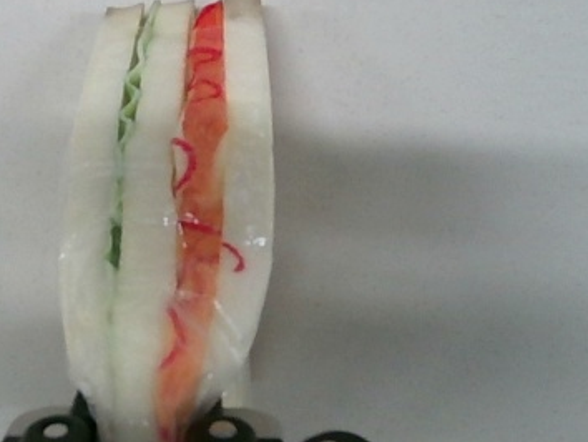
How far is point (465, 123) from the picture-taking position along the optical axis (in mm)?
217

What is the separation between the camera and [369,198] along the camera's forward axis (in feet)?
0.726

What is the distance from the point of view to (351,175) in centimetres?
21.8

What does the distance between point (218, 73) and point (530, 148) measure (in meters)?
0.112

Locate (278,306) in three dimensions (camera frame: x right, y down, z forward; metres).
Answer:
(-0.006, 0.030, 0.229)

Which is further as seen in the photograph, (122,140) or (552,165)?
(552,165)

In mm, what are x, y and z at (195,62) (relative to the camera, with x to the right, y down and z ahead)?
(-26, -42, 168)

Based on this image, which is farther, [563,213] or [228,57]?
[563,213]

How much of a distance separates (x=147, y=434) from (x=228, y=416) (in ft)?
0.052

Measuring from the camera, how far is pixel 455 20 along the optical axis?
0.207m

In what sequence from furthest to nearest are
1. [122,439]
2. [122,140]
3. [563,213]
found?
1. [563,213]
2. [122,140]
3. [122,439]

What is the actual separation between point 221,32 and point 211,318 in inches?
3.33

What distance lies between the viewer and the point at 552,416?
0.251 meters

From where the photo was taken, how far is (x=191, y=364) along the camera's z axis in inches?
4.99

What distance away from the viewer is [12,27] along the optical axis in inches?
7.65

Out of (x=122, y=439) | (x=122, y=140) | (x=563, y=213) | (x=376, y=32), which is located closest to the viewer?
(x=122, y=439)

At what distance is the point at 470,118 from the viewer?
216 mm

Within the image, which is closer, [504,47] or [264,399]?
[504,47]

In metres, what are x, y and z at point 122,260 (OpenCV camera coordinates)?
(-0.036, 0.008, 0.134)

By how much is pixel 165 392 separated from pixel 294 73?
0.389 ft

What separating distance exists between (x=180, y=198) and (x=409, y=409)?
5.63 inches

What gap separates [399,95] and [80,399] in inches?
5.39

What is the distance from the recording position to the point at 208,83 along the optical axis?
162 millimetres
